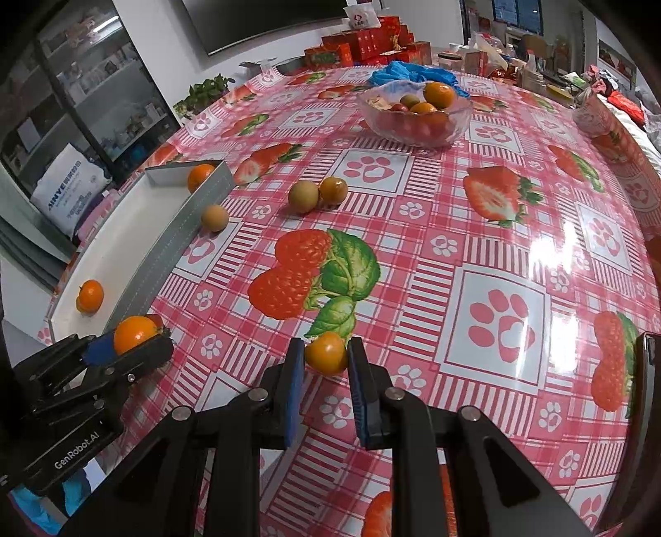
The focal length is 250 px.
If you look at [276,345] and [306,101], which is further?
[306,101]

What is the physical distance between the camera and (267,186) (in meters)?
0.243

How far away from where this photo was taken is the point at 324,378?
137 millimetres

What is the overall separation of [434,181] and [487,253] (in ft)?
0.273

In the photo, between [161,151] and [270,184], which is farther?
[161,151]

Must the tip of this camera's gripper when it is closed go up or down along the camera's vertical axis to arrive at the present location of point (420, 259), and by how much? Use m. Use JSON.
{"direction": "up", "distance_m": 0.052}

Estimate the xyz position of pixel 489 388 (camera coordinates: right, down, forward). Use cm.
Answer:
(9.1, 5.8, 10.9)

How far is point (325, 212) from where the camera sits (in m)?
0.203

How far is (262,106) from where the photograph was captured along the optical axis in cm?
41.2

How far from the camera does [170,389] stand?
15.4cm

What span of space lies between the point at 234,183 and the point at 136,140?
1.415 meters

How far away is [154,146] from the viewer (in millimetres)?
1109

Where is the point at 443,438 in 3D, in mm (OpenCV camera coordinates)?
(37, 48, 61)

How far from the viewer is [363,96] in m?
0.222

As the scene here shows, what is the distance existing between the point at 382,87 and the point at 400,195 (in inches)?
6.73

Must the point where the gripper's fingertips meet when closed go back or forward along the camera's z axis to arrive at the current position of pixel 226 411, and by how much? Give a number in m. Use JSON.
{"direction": "back", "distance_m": 0.064}

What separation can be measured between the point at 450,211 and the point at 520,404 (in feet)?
0.481

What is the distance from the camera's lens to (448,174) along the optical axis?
197 mm

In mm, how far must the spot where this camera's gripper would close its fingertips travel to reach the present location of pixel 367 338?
29

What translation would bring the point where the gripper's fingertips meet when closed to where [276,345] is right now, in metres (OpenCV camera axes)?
(-0.031, 0.003, 0.025)

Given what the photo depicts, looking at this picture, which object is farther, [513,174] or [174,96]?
[174,96]

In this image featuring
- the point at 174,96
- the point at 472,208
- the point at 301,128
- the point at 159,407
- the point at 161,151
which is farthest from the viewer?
the point at 174,96

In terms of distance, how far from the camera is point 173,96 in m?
1.141

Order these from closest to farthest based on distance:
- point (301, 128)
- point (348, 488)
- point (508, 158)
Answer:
point (348, 488), point (508, 158), point (301, 128)

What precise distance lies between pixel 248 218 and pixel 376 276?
0.133 metres

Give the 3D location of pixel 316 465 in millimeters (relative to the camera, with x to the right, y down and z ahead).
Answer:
(-4, 99, 112)

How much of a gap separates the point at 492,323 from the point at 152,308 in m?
0.272
